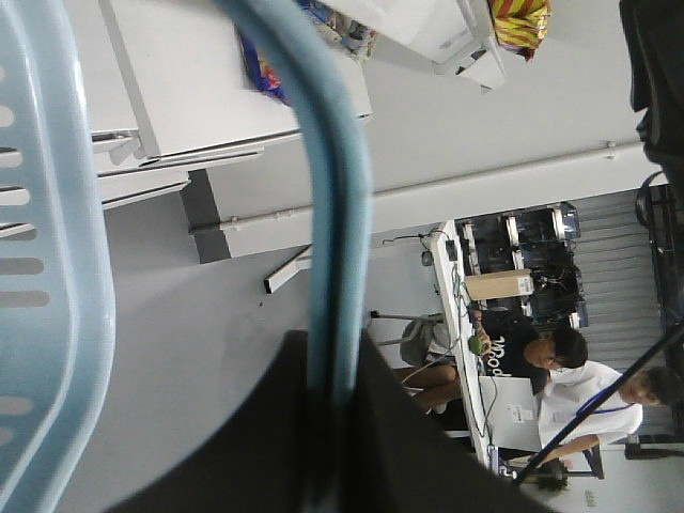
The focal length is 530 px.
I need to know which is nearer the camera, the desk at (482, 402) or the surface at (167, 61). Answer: surface at (167, 61)
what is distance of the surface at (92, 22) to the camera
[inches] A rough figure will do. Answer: 19
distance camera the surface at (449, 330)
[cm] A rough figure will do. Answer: 185
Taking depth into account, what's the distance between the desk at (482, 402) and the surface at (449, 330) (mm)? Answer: 342
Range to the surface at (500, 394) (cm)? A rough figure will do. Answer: 196
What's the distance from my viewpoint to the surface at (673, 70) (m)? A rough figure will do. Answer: 0.31
